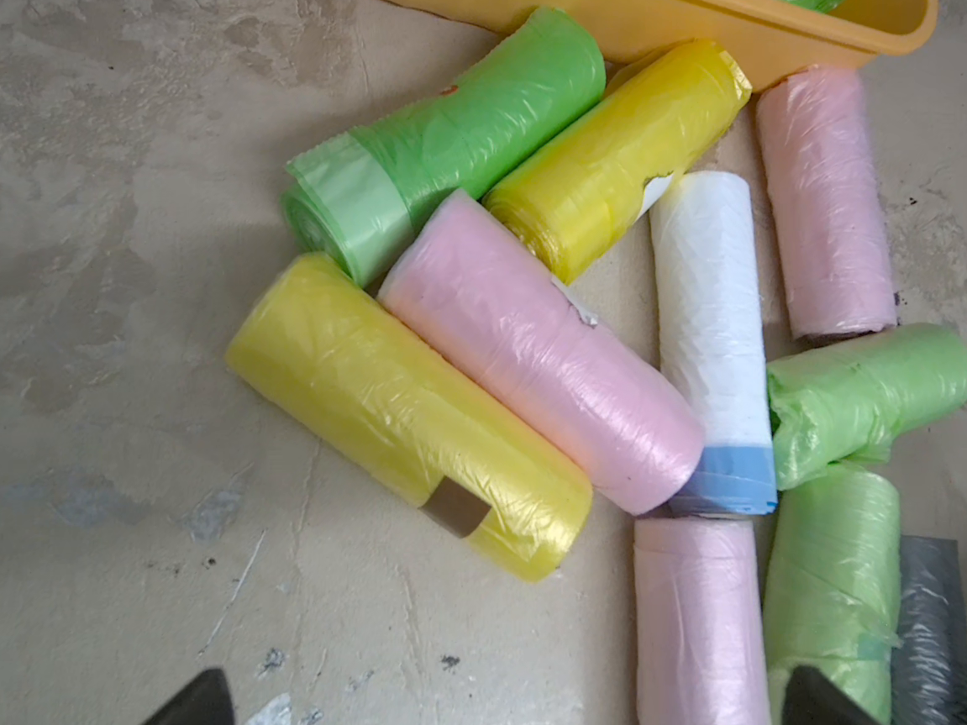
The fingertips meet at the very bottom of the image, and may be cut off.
how do i move the hand so it points straight at the yellow roll at <322, 352>, left/right and up/down
Give it in mm.
=> 58 mm to the left / 14 mm up
How far ahead of the fingertips, along the gripper's axis, is the bright green roll at <859, 391> (mm)?
=> Around 162 mm
What's the camera depth reading for the yellow roll at <322, 352> (mm)?
=> Around 174 mm
